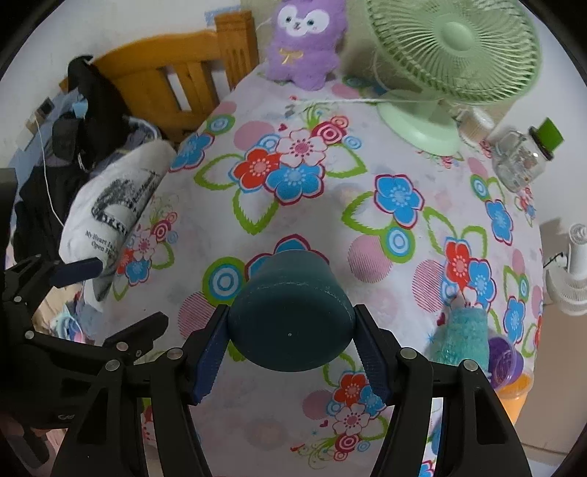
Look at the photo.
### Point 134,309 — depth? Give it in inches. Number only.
8.8

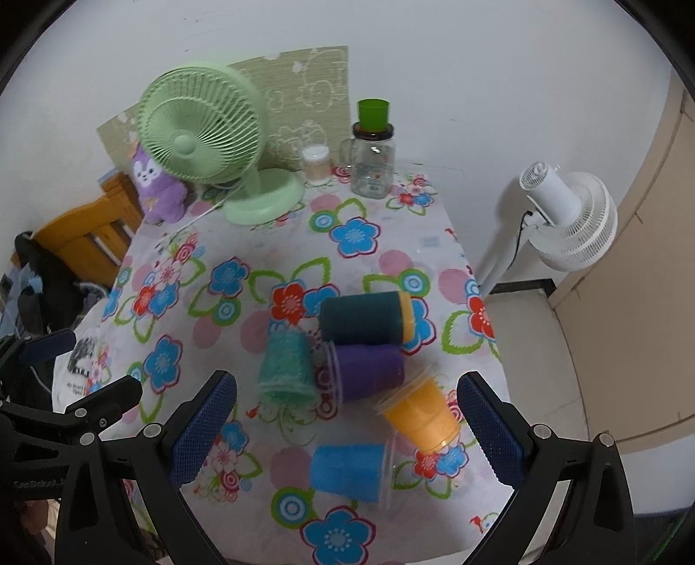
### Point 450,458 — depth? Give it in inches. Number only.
10.2

